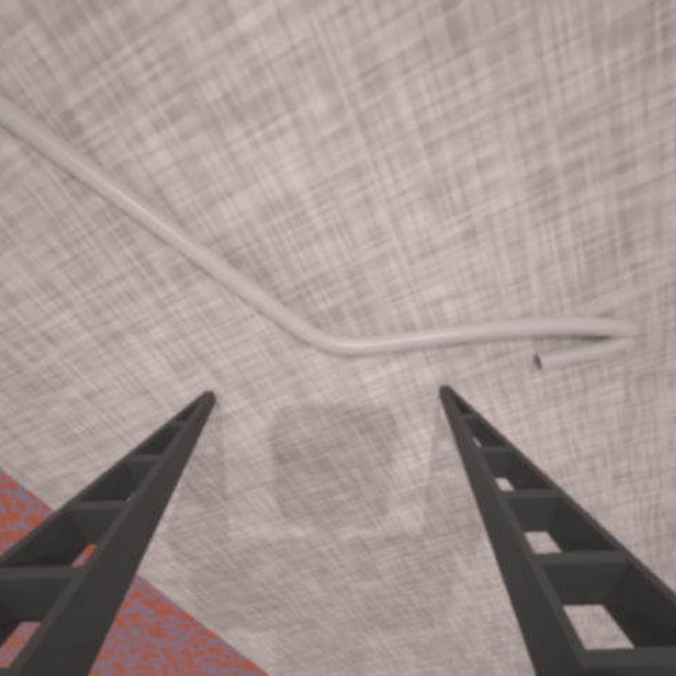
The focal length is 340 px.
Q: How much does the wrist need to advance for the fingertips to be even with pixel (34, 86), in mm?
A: 6 mm
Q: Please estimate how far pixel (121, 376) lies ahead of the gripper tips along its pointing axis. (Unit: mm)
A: 6 mm
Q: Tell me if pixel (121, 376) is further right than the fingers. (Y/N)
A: N
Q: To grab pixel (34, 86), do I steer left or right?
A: left
